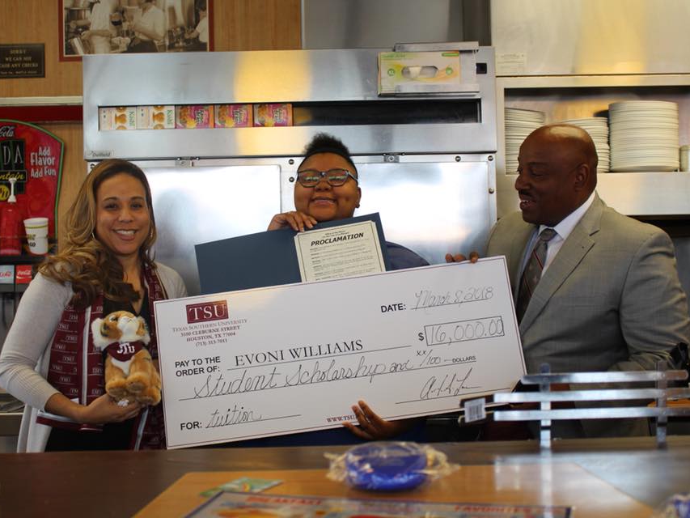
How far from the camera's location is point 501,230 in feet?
9.36

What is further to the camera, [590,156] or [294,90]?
[294,90]

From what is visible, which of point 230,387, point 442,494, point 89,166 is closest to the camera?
point 442,494

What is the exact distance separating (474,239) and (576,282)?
854mm

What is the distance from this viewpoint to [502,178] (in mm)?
3301

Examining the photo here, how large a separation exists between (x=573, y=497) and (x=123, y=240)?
144 centimetres

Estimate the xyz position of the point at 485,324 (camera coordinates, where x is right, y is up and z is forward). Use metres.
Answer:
(0.37, -0.17, 2.07)

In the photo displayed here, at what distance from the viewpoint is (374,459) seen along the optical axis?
1218 millimetres

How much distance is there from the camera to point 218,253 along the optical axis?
7.37ft

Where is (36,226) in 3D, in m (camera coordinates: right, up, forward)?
(-1.44, 0.15, 3.76)

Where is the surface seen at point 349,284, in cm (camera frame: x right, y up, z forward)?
(1, -7, 209)

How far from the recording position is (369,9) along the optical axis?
12.1 ft

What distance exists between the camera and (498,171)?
3.30 meters

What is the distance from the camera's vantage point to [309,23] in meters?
3.63

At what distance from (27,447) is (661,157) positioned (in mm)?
2653

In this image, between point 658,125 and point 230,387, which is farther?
point 658,125

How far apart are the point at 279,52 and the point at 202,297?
1.50 metres

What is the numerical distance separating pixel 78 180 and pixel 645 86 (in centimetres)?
269

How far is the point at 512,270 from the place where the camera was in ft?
8.69

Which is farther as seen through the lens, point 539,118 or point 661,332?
point 539,118

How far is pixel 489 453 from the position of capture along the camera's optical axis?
4.82 ft

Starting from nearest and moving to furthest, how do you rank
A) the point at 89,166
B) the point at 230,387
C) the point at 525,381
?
the point at 525,381 < the point at 230,387 < the point at 89,166

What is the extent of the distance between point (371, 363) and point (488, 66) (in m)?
1.61
